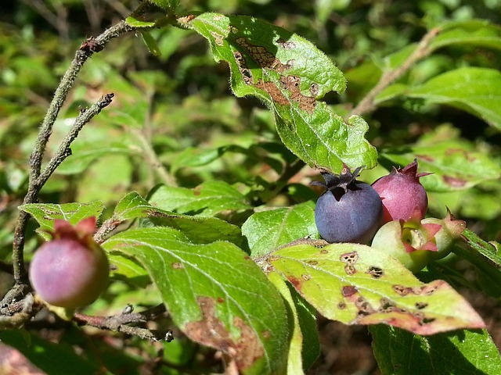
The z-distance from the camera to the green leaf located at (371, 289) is 98 mm.
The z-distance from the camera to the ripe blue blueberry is 106 mm.
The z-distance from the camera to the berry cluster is 111 mm.
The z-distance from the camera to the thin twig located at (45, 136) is 112 mm.
